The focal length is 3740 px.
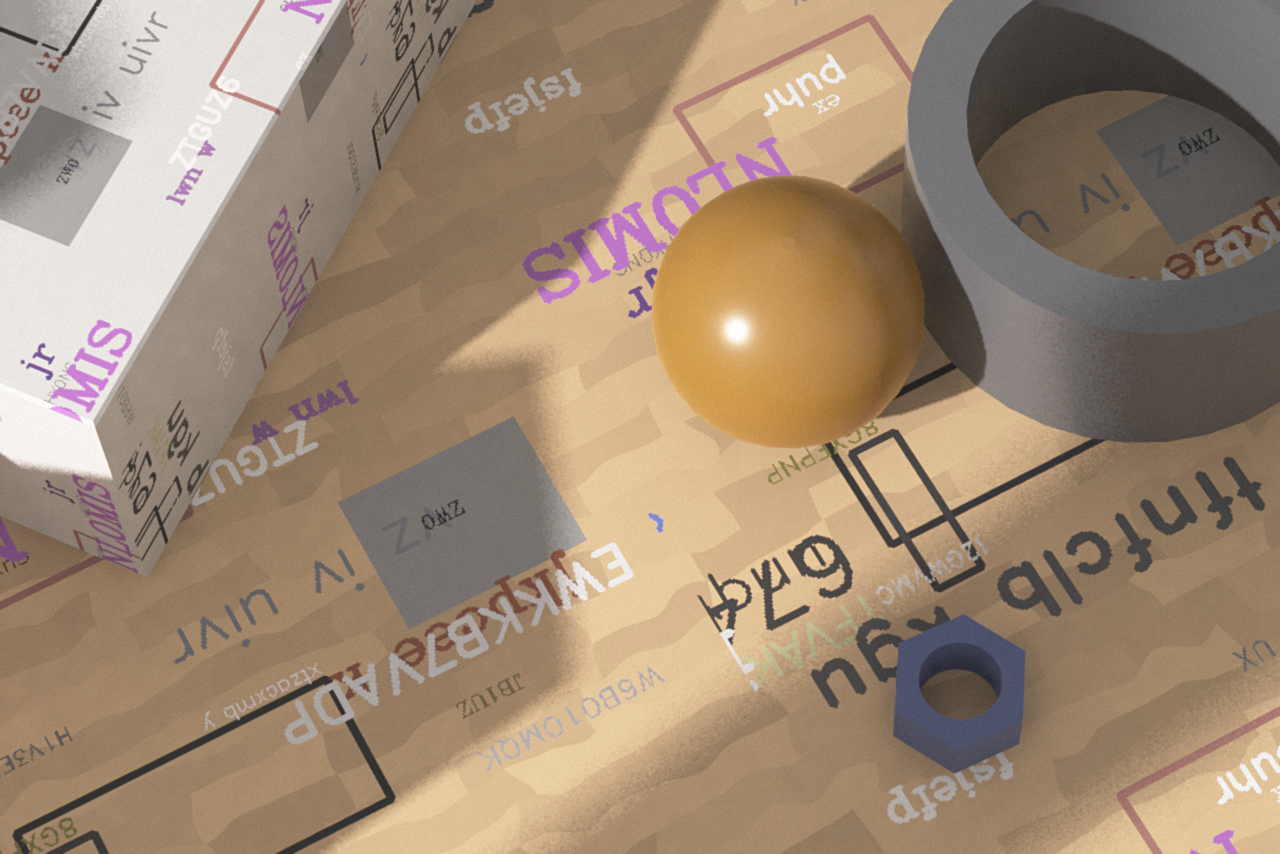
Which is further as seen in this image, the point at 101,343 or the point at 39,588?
the point at 39,588

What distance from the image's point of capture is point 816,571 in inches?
30.76

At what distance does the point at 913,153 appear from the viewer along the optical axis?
2.530 ft

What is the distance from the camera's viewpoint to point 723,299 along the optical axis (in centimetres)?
75.3

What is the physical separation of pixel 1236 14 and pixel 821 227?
10.9 cm

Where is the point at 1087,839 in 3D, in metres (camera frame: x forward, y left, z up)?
(0.752, -0.090, -0.083)

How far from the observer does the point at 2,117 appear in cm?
75.6

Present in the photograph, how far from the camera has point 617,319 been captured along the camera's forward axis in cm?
81.0

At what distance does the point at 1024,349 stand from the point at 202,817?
0.635 feet

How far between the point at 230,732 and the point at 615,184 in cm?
15.2

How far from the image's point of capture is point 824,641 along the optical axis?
77.4 centimetres

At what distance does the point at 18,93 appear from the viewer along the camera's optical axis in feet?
2.490

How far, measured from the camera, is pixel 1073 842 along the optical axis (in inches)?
29.60

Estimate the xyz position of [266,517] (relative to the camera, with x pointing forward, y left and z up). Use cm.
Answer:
(79.1, 7.9, -1.9)

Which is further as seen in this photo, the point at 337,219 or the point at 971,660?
the point at 337,219

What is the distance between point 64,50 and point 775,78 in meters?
0.165
